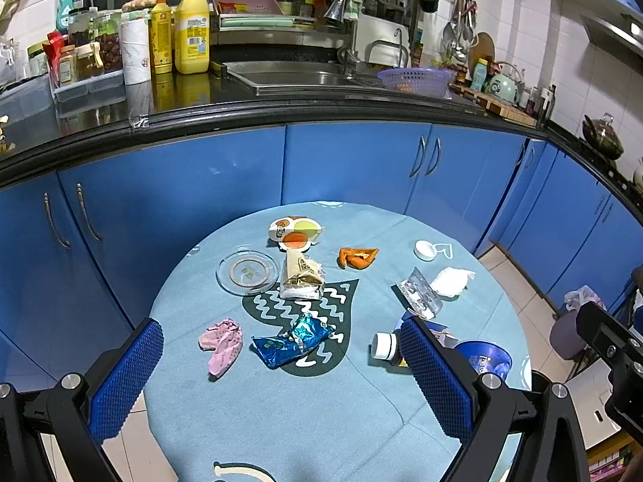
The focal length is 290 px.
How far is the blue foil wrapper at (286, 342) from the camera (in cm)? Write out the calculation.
Real size ≈ 8.4 cm
Edges: (258, 355), (327, 324)
Size in the image = √((327 - 258)² + (355 - 324)²) = 76 px
Depth = focal length × real size / size in the image = 290 × 8.4 / 76 = 32.1 cm
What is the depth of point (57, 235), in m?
0.37
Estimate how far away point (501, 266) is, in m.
1.28
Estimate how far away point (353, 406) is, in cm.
26.3
